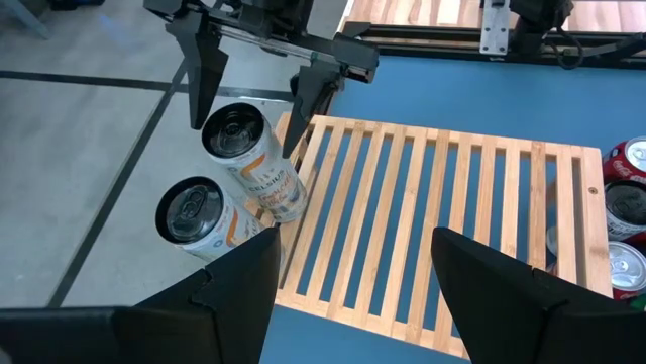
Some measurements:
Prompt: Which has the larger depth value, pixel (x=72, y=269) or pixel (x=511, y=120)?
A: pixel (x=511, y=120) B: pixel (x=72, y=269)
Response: B

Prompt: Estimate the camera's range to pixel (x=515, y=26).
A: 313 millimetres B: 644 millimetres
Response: B

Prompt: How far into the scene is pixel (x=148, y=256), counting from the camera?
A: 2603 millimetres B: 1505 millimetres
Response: B

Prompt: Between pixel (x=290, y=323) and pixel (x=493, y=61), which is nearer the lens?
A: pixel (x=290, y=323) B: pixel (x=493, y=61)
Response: A

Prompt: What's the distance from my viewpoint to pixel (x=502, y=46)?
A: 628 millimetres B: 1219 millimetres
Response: A

